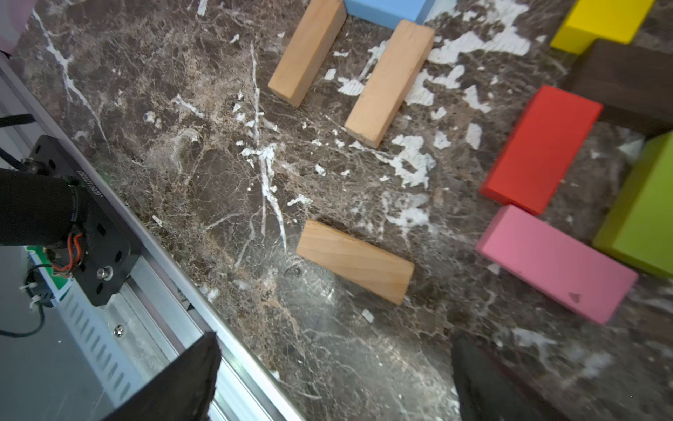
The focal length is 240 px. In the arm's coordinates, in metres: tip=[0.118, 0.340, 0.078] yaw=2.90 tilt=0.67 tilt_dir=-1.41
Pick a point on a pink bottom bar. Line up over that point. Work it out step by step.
Pink bottom bar: at (555, 262)
Going straight down, the gripper lands at: (365, 307)
Error right in the picture ~ 0.101 m
Error up in the picture ~ 0.030 m
Picture right, in the arm's axes = (cos(yaw), sin(yaw)) = (cos(2.90), sin(2.90)) = (-0.971, 0.239)
Picture up, in the arm's axes = (-sin(yaw), cos(yaw)) = (-0.239, -0.971)
Move = error right * picture right + error up * picture up = 0.101 * (-0.971, 0.239) + 0.030 * (-0.239, -0.971) = (-0.105, -0.005) m
Goal = tip + move = (0.118, 0.340) + (-0.105, -0.005) = (0.013, 0.335) m
Length of the move = sqrt((-0.105)**2 + (-0.005)**2) = 0.105 m
Lined up already (within 0.02 m)? 0.105 >= 0.02, so no
